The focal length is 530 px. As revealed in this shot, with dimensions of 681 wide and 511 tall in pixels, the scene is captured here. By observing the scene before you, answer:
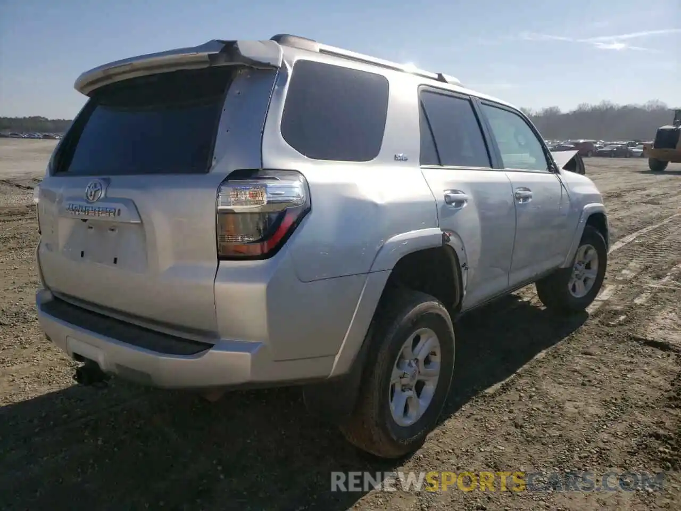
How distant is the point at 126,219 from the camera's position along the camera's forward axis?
2.20 meters

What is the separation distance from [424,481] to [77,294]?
6.34 feet

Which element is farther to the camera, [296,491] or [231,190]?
[296,491]

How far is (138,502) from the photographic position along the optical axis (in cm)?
236

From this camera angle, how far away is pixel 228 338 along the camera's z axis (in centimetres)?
206

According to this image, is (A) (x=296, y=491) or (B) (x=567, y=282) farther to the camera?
(B) (x=567, y=282)

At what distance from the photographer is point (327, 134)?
95.3 inches

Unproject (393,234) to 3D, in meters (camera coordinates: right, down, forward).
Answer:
(0.25, -0.10, 2.49)

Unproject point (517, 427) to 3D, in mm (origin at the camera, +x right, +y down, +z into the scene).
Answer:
(1025, 995, 3061)

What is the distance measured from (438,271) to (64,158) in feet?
7.17

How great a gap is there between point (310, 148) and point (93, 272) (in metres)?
1.14

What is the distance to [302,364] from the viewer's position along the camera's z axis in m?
2.19

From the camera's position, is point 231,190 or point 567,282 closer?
point 231,190

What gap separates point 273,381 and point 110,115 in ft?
5.25

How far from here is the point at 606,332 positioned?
4512 mm

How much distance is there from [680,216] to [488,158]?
9.53m

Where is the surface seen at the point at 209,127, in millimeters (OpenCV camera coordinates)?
(-543, -532, 2195)

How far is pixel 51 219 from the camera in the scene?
2.69 m

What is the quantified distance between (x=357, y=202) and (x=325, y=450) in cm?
136

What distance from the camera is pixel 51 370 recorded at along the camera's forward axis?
3.60 meters

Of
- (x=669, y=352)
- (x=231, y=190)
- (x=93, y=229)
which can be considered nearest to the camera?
(x=231, y=190)

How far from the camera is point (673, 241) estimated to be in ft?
27.2

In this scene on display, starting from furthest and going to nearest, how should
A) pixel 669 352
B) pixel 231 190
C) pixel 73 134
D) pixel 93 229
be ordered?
pixel 669 352, pixel 73 134, pixel 93 229, pixel 231 190
